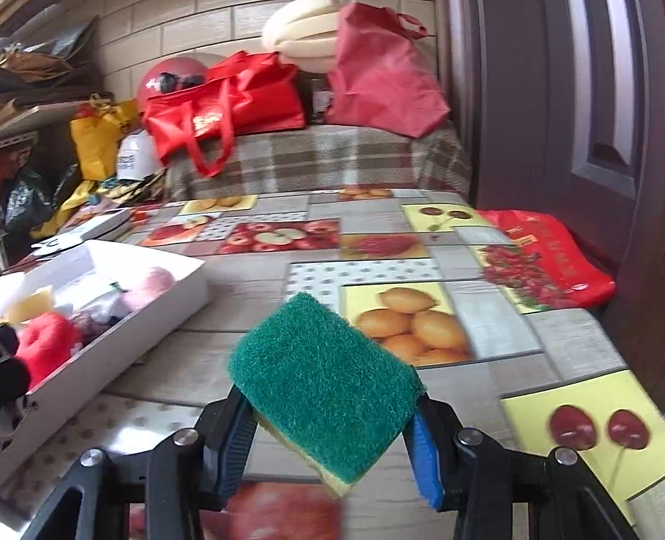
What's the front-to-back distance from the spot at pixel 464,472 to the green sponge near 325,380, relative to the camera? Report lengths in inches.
1.2
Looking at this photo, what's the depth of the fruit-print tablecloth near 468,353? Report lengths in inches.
9.2
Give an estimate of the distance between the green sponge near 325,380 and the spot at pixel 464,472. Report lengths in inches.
1.9
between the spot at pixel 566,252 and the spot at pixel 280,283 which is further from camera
spot at pixel 566,252
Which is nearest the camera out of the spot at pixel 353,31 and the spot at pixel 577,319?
spot at pixel 577,319
